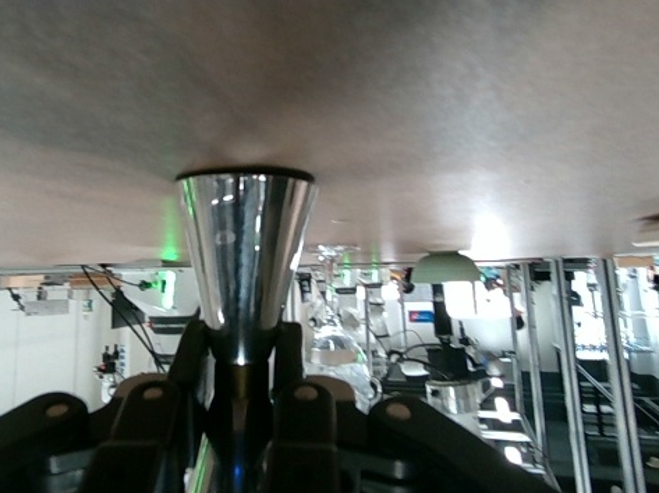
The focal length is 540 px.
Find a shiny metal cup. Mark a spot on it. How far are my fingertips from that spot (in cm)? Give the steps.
Where the fingertips would meet: pixel (242, 372), depth ~ 16.4 cm
Shiny metal cup: pixel (245, 215), depth ~ 13.3 cm
Forward = object depth - fingertip depth = 13.3 - 16.4 = -3.1 cm
Right of the fingertips ~ 0.3 cm
Down from the fingertips ~ -5.1 cm
Total distance = sqrt(forward**2 + right**2 + down**2) = sqrt((-3.1)**2 + 0.3**2 + (-5.1)**2) = 6.0 cm
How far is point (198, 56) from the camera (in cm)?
6.8
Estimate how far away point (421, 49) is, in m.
0.07
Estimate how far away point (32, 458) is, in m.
0.10
